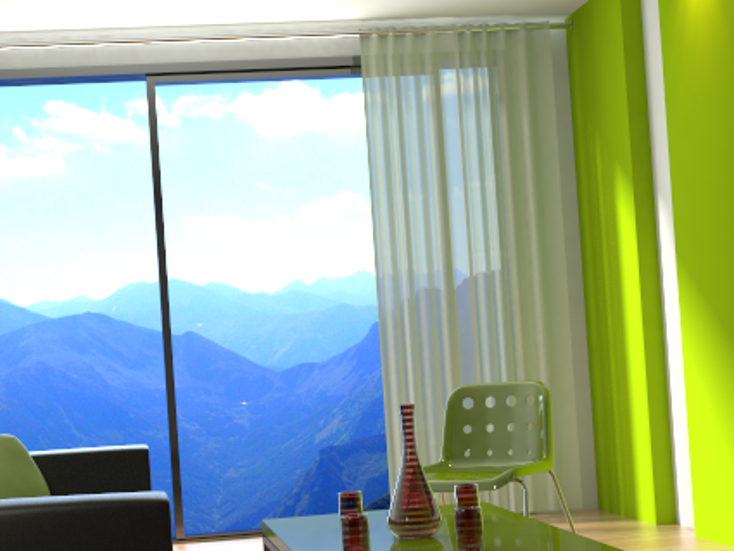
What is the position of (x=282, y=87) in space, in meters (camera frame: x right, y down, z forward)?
(-0.79, -1.74, 14.28)

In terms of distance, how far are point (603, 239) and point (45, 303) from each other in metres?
7.23

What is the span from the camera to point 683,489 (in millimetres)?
7213

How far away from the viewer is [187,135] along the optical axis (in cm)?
1417

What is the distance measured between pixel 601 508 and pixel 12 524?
17.6ft

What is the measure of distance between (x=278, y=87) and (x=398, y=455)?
698cm

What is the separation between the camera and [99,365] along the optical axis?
1388 centimetres

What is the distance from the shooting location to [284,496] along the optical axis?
14.1 metres

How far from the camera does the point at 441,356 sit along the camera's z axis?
7.99m

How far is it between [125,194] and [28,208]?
0.88 meters

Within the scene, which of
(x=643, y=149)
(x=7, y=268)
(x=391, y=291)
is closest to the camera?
(x=643, y=149)

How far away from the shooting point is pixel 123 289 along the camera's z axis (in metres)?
14.0

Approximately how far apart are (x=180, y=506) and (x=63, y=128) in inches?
269

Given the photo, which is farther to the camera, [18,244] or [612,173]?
[18,244]

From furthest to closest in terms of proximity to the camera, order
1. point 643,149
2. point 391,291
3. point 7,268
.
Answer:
point 7,268 → point 391,291 → point 643,149

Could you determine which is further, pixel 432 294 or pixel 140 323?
pixel 140 323

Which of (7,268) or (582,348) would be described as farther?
(7,268)

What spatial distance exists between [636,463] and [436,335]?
123 cm

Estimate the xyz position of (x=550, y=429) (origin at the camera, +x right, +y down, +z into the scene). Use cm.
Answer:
(71, 60, 597)

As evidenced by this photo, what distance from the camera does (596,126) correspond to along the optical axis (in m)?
7.89

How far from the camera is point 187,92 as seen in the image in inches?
559

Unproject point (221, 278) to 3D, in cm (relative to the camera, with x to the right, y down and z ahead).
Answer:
(-134, 3, 1413)

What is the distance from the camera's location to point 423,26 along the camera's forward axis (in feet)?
26.5
